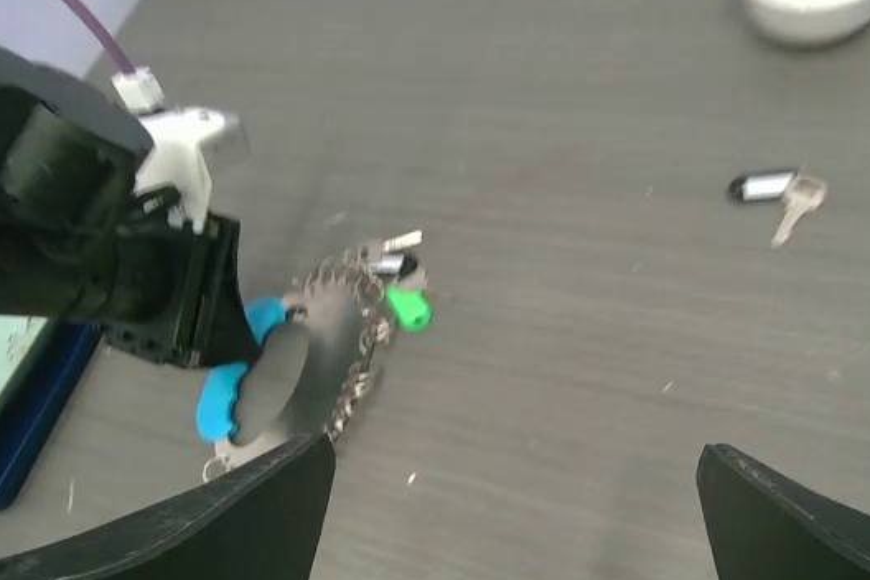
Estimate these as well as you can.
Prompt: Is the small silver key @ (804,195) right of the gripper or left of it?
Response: right

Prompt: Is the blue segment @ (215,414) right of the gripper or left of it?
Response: left

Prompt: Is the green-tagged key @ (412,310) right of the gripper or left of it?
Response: left

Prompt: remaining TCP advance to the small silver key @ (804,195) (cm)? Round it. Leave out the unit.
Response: 28

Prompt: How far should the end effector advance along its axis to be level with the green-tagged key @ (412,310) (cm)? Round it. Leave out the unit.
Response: 25

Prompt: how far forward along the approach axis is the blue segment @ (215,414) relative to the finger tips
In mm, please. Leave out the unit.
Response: 193

